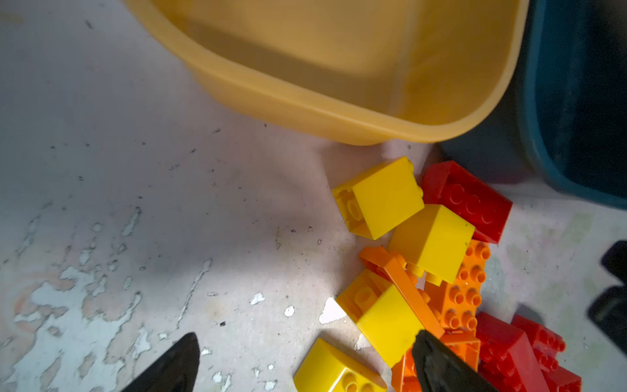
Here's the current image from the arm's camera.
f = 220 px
- From where the fingers are now, what move reaches the yellow brick at (x=379, y=198)? Give all three directions.
- 4.3 cm right, 3.9 cm up and 5.2 cm forward.
- Is the gripper going to be short of the long orange plastic brick at (x=388, y=264) even after moving 2 cm in the direction it points?
- yes
- How far ahead of your fingertips is the yellow tub at (x=351, y=71), counting only the way the gripper faces?
- 10.3 cm along the approach axis.
- hand lined up w/ the long orange plastic brick at (x=388, y=264) to within 2 cm?
- no
- Left or right of the claw is the yellow tub at (x=351, y=71)?
- Right!
